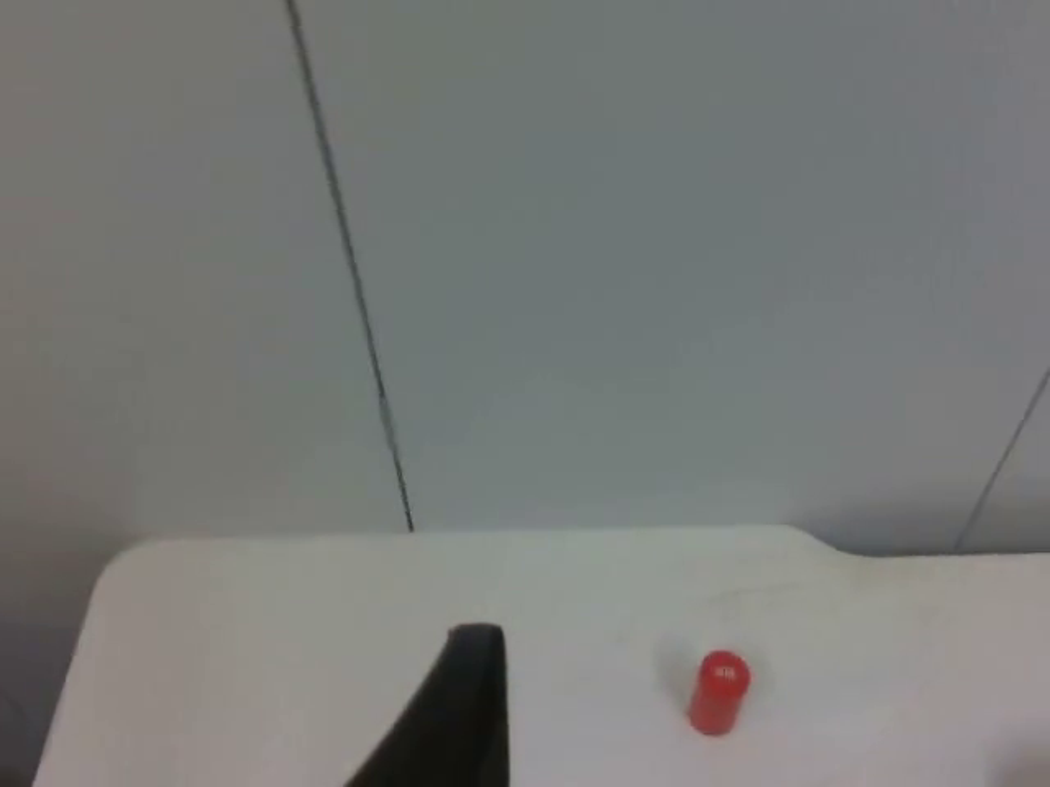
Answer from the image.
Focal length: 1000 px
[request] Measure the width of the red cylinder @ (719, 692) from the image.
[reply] 2.7 cm
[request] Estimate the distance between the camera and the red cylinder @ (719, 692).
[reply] 57.5 cm
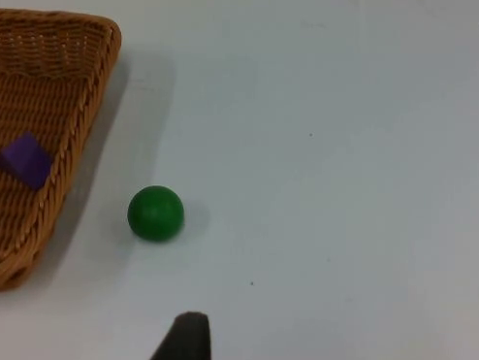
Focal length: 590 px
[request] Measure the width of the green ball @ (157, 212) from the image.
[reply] 4.3 cm
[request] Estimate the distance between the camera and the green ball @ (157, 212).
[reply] 44.4 cm
